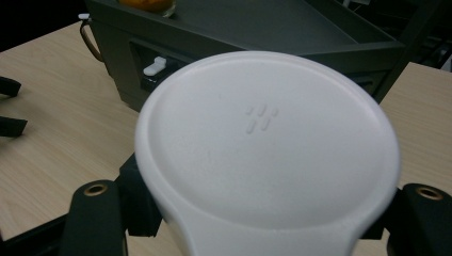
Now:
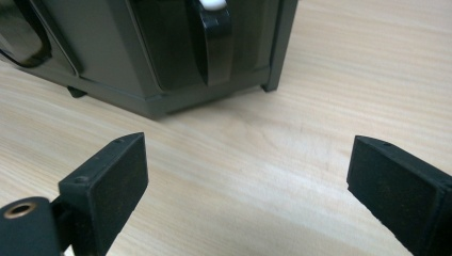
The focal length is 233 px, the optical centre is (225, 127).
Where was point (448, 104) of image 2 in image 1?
out of view
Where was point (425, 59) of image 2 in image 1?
out of view
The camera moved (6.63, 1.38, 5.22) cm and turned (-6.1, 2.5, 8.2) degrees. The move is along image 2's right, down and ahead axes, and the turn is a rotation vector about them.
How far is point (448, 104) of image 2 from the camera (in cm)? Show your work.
In image 1: out of view, so can't triangulate
Depth by eye ≈ 15.6 cm
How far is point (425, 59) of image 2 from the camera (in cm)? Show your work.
In image 1: out of view, so can't triangulate
Depth by eye ≈ 18.7 cm
